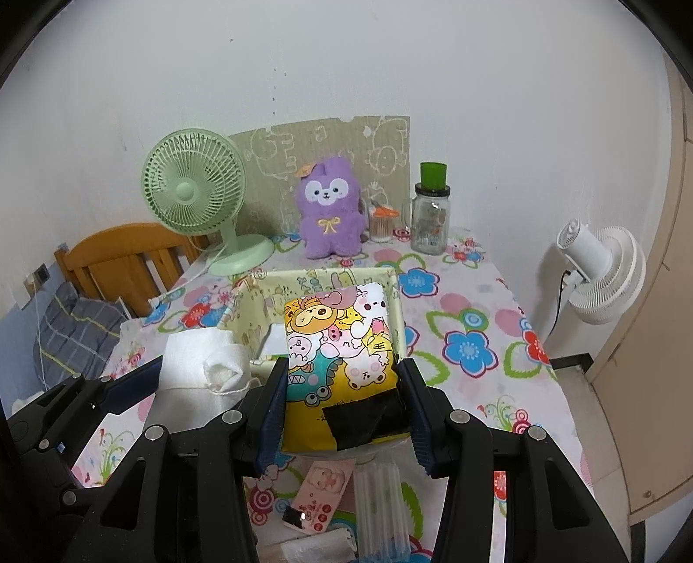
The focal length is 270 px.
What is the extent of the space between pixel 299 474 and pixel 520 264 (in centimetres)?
78.7

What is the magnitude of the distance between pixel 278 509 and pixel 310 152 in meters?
0.65

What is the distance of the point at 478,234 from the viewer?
2.155 ft

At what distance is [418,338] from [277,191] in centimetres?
48.6

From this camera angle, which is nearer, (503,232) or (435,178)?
(435,178)

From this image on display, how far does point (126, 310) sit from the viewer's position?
0.80m

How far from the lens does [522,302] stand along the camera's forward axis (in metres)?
0.77

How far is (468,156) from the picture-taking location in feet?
1.79

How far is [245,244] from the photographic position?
0.61 m

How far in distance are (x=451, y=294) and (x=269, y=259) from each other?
390 mm

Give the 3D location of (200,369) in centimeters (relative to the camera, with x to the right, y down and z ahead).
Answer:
(-7.0, 4.1, 11.0)

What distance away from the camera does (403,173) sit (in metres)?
0.59

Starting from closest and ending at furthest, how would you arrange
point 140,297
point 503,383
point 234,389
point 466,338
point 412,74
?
point 234,389, point 503,383, point 466,338, point 412,74, point 140,297

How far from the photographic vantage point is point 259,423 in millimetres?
72

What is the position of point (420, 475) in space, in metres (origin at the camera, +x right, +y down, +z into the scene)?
(0.074, 0.189, 0.206)

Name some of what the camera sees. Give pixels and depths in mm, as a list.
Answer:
- cartoon packet (339, 343): 111 mm

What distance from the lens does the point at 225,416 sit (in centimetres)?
7.3
